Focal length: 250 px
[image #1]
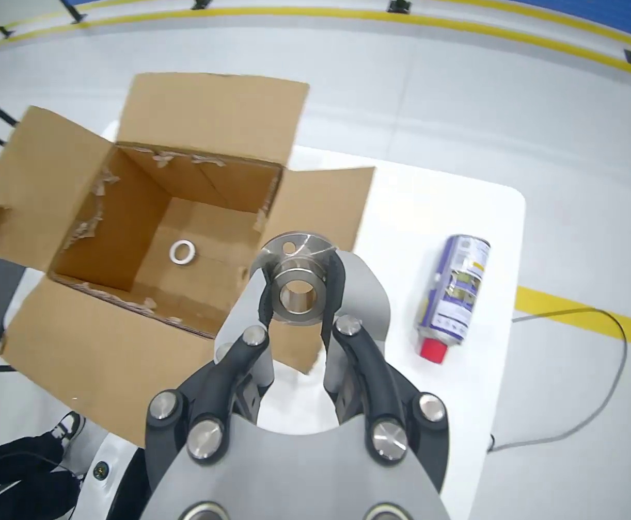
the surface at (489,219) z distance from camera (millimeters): 456
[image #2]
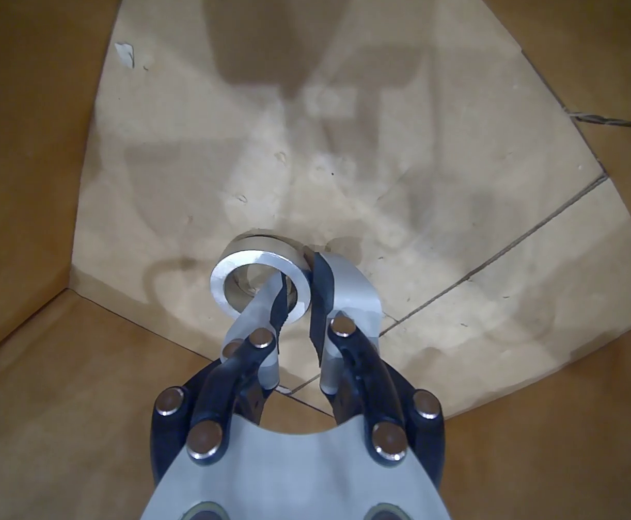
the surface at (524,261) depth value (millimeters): 124
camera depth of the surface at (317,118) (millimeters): 95
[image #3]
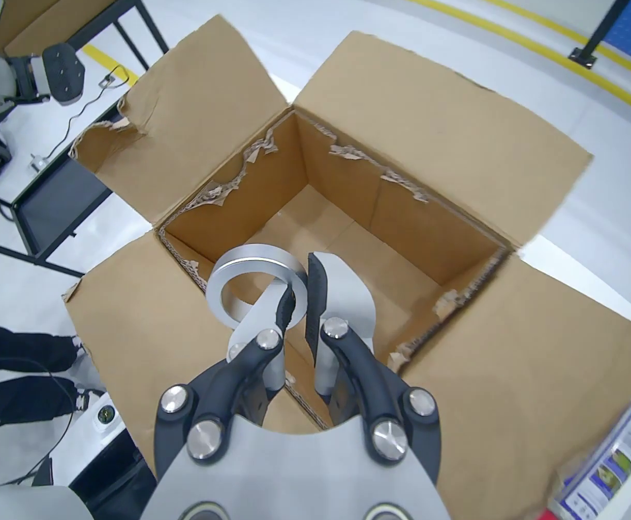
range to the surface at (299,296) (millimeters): 118
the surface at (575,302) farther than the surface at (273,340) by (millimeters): 113
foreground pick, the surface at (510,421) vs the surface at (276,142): surface at (510,421)
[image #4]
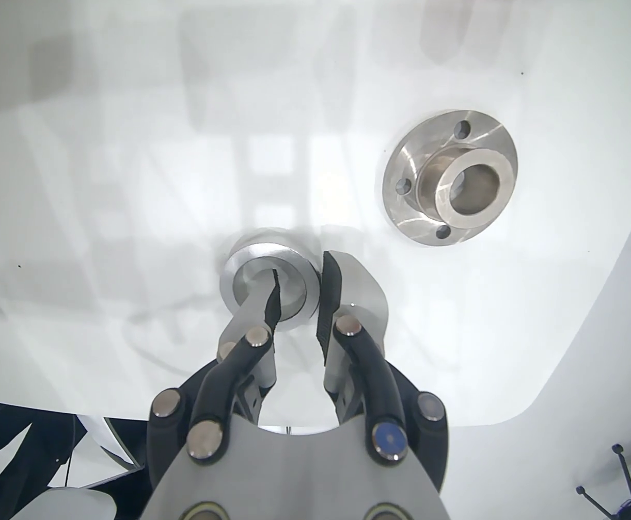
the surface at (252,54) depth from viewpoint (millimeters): 95
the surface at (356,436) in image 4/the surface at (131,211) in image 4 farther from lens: surface at (131,211) in image 4
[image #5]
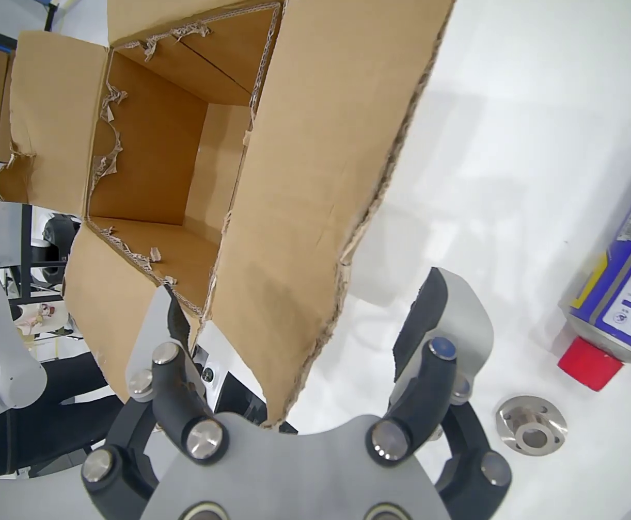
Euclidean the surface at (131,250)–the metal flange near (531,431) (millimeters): 444
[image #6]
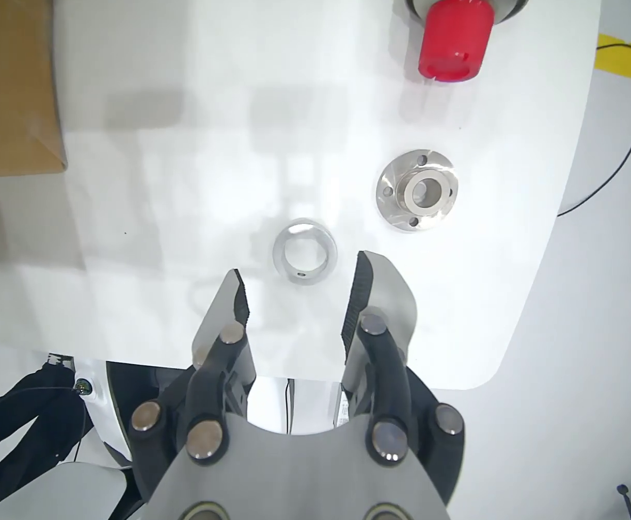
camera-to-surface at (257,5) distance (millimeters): 154
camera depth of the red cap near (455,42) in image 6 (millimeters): 117
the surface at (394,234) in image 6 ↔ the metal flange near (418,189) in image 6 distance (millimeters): 38
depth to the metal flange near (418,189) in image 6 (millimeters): 178
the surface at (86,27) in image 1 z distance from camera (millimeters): 1979
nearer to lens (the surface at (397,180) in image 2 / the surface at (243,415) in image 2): surface at (243,415) in image 2
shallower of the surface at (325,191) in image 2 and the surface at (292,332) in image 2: surface at (325,191) in image 2
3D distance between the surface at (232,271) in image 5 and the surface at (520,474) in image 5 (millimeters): 321
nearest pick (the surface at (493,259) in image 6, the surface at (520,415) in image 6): surface at (493,259) in image 6
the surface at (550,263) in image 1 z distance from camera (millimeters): 985
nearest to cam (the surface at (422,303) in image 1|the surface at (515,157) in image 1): surface at (422,303) in image 1
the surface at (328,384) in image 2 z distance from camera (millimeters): 85
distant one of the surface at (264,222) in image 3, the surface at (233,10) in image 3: surface at (233,10) in image 3
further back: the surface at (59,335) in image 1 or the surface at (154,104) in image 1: surface at (154,104) in image 1
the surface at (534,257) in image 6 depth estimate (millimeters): 200
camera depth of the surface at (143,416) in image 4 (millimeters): 191
